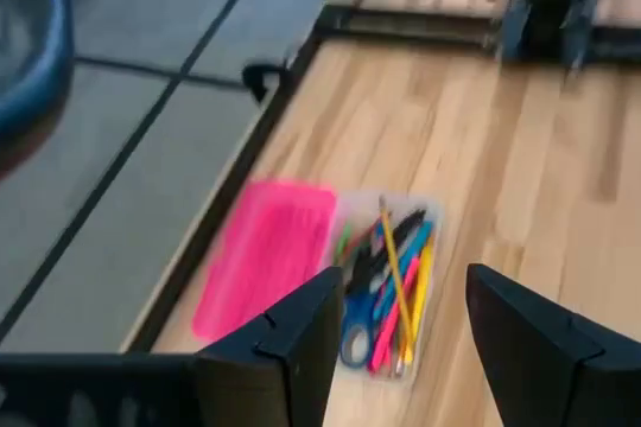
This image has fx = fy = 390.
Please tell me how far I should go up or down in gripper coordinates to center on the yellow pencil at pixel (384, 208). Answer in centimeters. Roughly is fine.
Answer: down: 11
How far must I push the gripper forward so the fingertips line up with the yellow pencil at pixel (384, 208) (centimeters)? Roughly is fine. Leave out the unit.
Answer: 38
